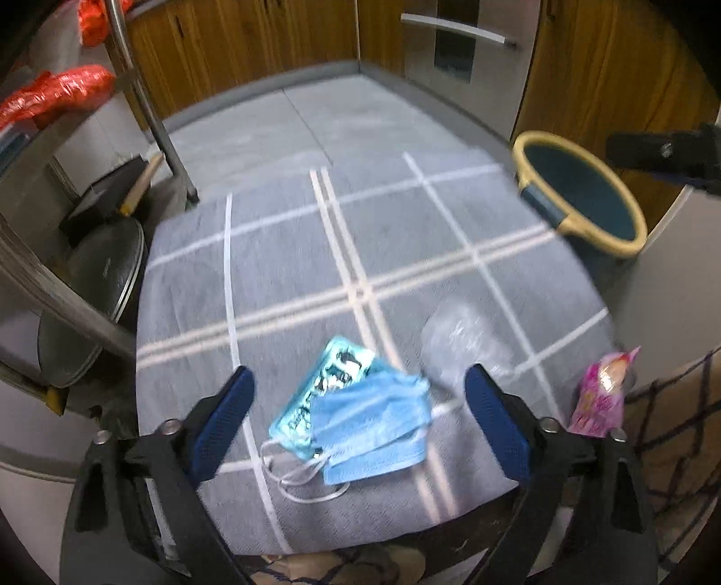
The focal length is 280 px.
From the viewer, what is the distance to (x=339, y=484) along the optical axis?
166 mm

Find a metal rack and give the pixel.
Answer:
(143, 101)

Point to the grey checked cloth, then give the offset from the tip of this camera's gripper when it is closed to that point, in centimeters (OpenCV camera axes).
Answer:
(316, 252), offset (-4.1, -7.7, 14.3)

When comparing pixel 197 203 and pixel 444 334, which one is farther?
pixel 197 203

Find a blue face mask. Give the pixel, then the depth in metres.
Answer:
[374,423], 0.157 metres

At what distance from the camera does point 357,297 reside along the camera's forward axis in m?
0.25

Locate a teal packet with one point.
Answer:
[322, 387]

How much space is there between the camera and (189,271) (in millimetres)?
270

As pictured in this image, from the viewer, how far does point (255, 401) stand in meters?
0.20

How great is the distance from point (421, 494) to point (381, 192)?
1.013 ft

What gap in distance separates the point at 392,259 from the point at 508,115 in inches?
24.53

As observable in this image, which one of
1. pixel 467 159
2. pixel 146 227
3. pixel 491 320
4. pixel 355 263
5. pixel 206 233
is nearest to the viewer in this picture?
pixel 491 320

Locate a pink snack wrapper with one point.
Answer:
(602,392)

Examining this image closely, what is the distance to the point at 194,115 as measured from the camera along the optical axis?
102.2 cm

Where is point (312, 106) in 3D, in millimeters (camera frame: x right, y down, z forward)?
(-188, -792, 958)

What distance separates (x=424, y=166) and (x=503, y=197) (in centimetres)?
11.2

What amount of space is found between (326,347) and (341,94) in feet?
4.10

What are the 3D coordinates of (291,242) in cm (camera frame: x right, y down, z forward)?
(-6.8, -5.6, 28.2)

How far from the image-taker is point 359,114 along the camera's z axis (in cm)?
88.5

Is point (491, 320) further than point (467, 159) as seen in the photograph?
No

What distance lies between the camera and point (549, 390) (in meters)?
0.19

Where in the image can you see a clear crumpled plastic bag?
[460, 338]

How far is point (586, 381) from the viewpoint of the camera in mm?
162
